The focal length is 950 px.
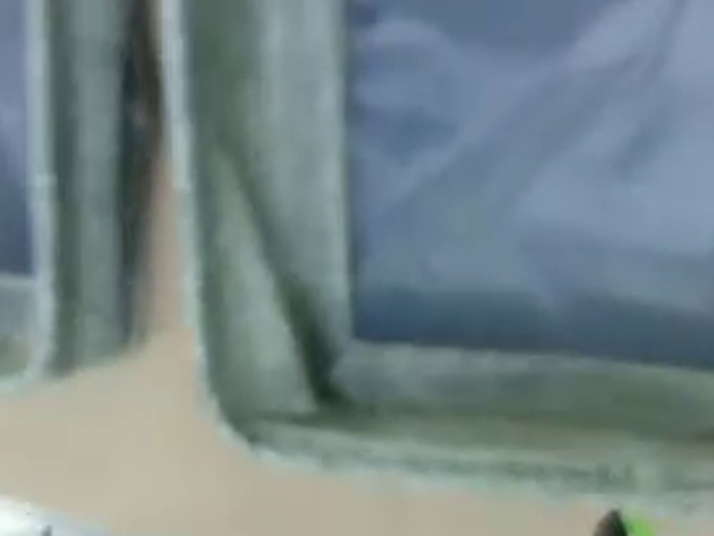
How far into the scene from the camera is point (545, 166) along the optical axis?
369 mm

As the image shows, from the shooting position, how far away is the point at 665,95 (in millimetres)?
347

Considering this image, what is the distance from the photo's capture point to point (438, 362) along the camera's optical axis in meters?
0.40

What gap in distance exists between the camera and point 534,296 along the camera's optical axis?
1.248 feet

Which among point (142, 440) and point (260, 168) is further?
point (142, 440)

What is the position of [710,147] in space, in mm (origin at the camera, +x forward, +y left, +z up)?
(345, -133, 46)

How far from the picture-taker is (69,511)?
1.631ft

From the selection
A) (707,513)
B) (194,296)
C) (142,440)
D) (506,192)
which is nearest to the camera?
(707,513)

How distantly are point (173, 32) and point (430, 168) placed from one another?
12.0 cm

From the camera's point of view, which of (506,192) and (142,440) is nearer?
(506,192)

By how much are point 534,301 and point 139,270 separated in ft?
0.60

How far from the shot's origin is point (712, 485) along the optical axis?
0.30 meters

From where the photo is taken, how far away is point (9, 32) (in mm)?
448

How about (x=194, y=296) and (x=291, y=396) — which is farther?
(x=291, y=396)

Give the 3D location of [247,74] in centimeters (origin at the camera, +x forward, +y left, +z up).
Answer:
(38.0, 4.3, 7.8)

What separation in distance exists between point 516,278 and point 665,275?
0.196 ft

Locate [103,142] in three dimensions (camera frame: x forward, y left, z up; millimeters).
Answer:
(403, 109, 55)

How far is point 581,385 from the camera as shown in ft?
1.23

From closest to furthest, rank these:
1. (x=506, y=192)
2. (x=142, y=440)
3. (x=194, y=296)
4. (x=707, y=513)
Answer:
(x=707, y=513) → (x=194, y=296) → (x=506, y=192) → (x=142, y=440)

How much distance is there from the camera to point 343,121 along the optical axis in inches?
15.44

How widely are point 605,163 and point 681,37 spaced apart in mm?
57

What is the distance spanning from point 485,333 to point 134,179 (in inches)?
6.74

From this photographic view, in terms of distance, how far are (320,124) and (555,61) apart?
0.10 m
